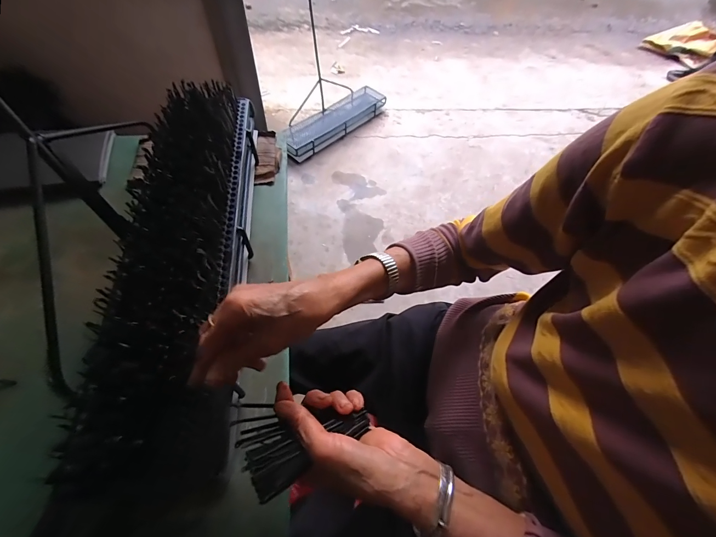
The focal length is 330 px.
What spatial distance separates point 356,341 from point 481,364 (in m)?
0.227

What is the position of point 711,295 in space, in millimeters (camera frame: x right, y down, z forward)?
(170, 13, 157)

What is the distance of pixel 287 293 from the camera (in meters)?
0.286

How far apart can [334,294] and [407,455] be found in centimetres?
15.0

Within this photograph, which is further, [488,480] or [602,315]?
[488,480]

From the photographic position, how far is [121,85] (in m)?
1.284

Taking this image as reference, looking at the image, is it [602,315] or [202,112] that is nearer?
[602,315]

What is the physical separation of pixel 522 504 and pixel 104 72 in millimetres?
1755

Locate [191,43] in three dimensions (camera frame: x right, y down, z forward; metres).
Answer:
(-0.612, -0.828, 1.200)

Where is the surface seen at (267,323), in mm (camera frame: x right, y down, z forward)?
(-77, 47, 277)

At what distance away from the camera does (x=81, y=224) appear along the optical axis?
540mm

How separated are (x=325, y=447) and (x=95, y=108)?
167.3 cm

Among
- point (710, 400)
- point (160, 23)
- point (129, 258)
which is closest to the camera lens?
point (710, 400)

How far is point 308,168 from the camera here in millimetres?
1532

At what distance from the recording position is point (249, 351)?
28.2 cm

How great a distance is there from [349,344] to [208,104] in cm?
44.7

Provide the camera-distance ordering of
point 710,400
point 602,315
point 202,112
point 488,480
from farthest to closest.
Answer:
point 202,112, point 488,480, point 602,315, point 710,400

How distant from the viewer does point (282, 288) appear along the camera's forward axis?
292mm

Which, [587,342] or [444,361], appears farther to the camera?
[444,361]

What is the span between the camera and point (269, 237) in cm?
55.4

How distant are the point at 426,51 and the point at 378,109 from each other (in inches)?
41.12

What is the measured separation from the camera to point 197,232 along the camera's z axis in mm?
404

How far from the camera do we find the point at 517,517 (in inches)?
10.72
